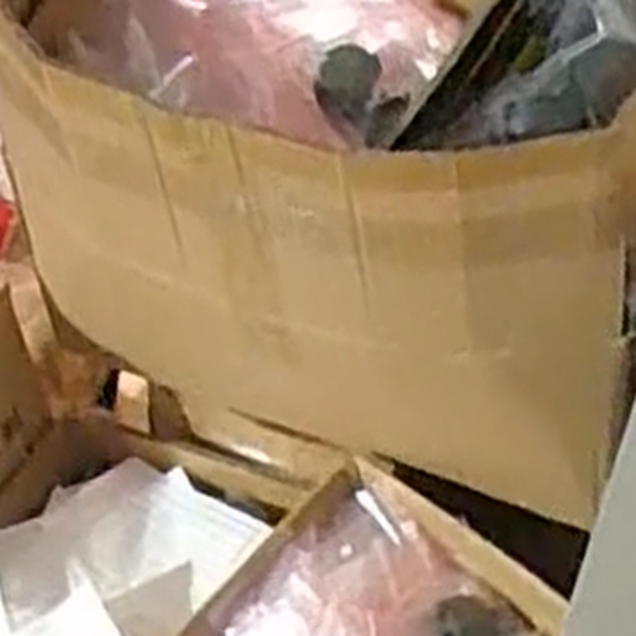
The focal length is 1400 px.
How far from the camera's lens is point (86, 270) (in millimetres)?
1155

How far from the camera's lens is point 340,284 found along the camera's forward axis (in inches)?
37.32

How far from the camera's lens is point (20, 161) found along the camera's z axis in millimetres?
1082

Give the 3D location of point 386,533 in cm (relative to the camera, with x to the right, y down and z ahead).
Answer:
(5.6, 17.5, 113.4)

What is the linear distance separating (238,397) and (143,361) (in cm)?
9.8

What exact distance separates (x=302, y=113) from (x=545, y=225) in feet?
0.732

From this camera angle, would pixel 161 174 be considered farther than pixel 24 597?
No

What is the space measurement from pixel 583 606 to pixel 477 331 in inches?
11.47

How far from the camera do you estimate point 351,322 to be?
98.5 centimetres

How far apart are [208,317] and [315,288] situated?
0.165 meters

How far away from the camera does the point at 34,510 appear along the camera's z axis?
132.8 cm

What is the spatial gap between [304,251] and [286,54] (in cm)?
15.4

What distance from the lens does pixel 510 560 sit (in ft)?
3.633

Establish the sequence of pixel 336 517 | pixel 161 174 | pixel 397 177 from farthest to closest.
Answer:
pixel 336 517
pixel 161 174
pixel 397 177

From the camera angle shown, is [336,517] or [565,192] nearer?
[565,192]

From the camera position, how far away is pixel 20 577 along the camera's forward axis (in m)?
1.237

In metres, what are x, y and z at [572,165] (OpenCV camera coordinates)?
(0.150, -0.089, 0.835)

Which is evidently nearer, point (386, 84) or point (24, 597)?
point (386, 84)

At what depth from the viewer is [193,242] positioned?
1.019 meters

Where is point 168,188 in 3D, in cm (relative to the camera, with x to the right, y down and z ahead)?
(-10.3, -8.9, 98.4)

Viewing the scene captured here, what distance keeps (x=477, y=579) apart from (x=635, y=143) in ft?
1.333

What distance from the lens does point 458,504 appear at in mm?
1153

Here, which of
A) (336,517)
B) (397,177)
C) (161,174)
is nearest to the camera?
(397,177)
